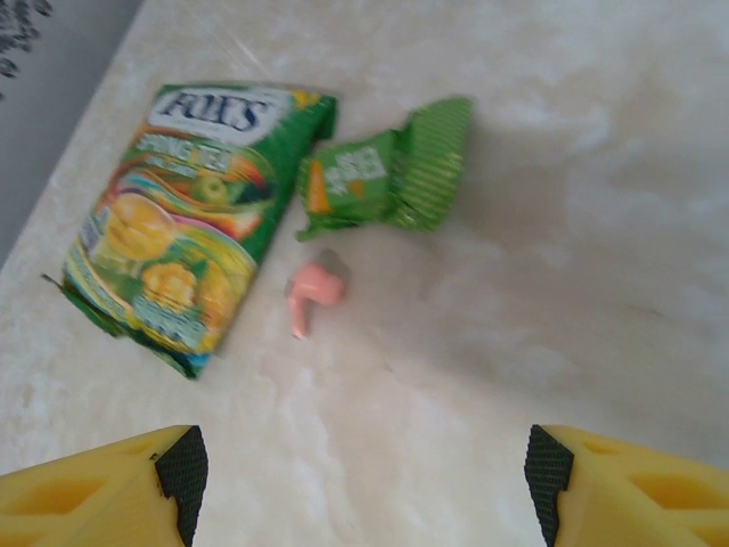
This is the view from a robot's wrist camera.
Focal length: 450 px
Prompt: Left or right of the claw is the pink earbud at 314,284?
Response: left

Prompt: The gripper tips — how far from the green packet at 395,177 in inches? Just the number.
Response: 4.4

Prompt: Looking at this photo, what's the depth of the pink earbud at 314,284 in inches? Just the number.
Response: 7.3

